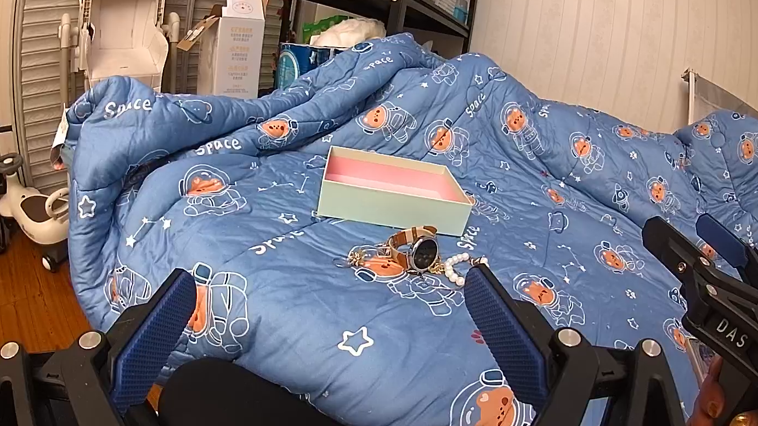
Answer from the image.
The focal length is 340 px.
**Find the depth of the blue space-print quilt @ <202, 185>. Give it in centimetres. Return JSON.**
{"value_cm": 42.3}

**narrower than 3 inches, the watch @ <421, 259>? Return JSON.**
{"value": true}

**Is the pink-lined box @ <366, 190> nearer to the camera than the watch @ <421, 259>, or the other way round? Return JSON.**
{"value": "watch"}

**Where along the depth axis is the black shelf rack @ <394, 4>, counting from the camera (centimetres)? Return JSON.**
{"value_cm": 92.4}

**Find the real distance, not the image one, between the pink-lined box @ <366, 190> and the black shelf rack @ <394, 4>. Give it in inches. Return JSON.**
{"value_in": 29.5}

